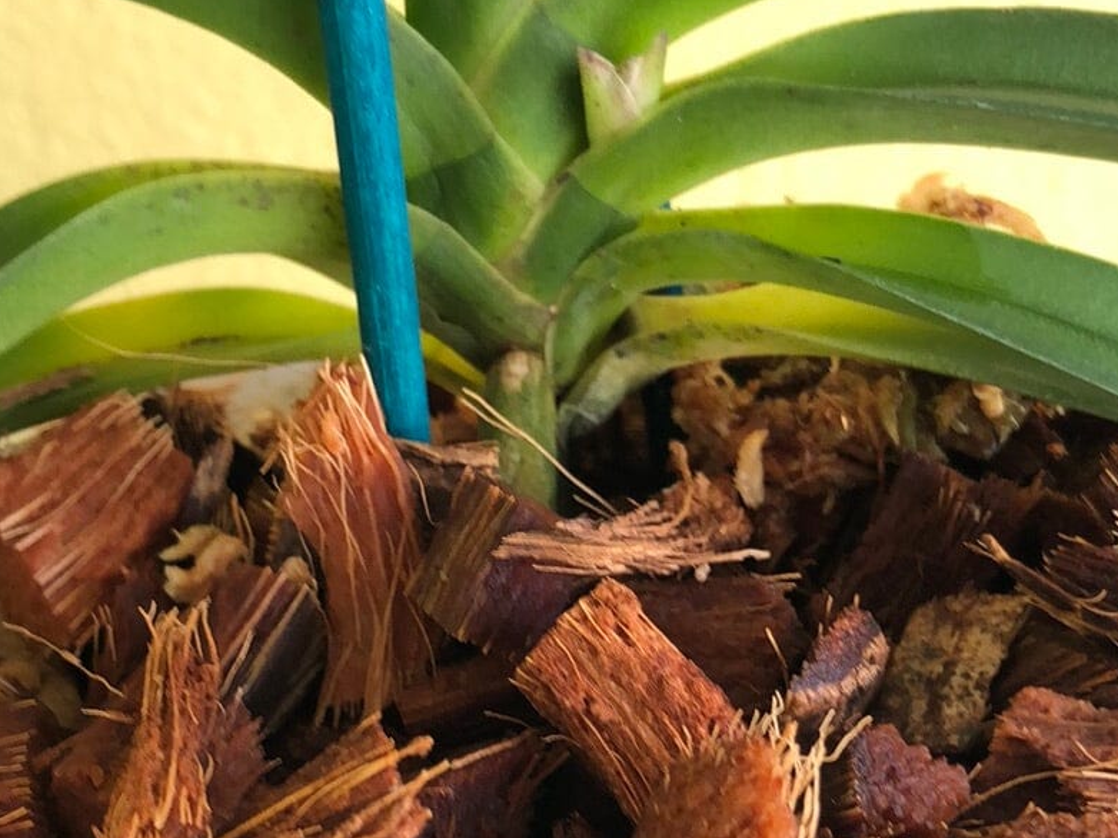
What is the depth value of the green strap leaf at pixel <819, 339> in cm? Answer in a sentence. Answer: Measured from the camera, the green strap leaf at pixel <819, 339> is 19.2 cm away.
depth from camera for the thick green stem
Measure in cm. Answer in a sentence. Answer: From the viewpoint of this photo, the thick green stem is 19.3 cm away.
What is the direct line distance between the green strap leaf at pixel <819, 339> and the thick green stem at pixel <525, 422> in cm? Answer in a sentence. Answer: Measured in 3D, the distance from the green strap leaf at pixel <819, 339> to the thick green stem at pixel <525, 422> is 2.9 cm.
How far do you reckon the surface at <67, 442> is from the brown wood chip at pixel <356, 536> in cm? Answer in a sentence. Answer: The estimated distance from the brown wood chip at pixel <356, 536> to the surface at <67, 442> is 3.1 cm.
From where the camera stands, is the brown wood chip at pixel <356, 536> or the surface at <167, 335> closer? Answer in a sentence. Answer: Weighing the brown wood chip at pixel <356, 536> against the surface at <167, 335> for camera distance, the nearer is the brown wood chip at pixel <356, 536>.
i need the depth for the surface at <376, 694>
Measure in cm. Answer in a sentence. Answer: Relative to the camera, the surface at <376, 694> sits at a depth of 17.4 cm.
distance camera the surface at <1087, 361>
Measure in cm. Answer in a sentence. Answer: The surface at <1087, 361> is at a depth of 17.7 cm.
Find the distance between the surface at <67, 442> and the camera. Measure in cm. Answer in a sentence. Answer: The photo places the surface at <67, 442> at a depth of 18.8 cm.
